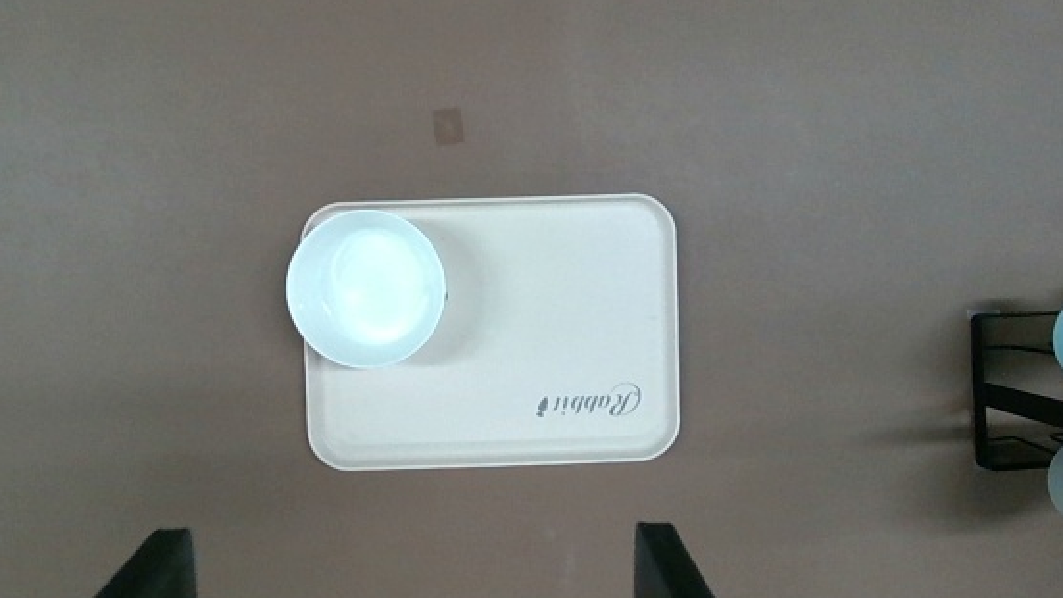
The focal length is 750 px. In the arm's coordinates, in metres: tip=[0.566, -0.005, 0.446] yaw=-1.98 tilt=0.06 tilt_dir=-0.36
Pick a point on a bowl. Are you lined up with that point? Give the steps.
Bowl: at (368, 279)
Spot straight below the gripper: (455, 317)
Offset right in the picture ≈ -0.069 m
Offset up in the picture ≈ 0.033 m
Picture right, in the arm's axes = (cos(yaw), sin(yaw)) = (cos(-1.98), sin(-1.98)) = (-0.398, -0.917)
Picture up, in the arm's axes = (-sin(yaw), cos(yaw)) = (0.917, -0.398)
Move = offset right × picture right + offset up × picture up = -0.069 × (-0.398, -0.917) + 0.033 × (0.917, -0.398) = (0.058, 0.050) m
Target = tip + move = (0.566, -0.005) + (0.058, 0.050) = (0.624, 0.045) m
Length of the move = √(0.058² + 0.050²) = 0.077 m
Lined up (within 0.02 m)? 0.077 ≥ 0.02, so no
